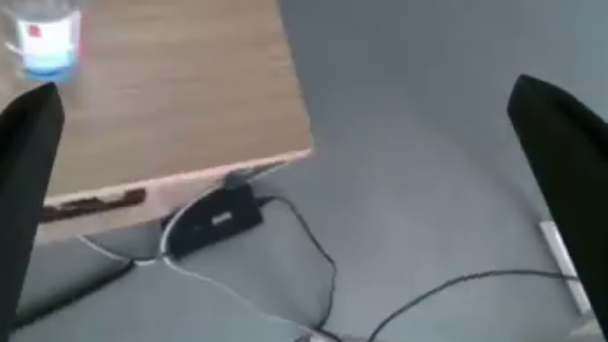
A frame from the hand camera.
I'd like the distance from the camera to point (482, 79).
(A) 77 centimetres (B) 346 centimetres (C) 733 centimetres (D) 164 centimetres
D

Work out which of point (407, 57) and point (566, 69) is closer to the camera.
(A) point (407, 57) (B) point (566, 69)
A

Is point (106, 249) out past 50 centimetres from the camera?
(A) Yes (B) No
A

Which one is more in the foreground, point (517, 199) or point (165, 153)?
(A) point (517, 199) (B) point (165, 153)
B

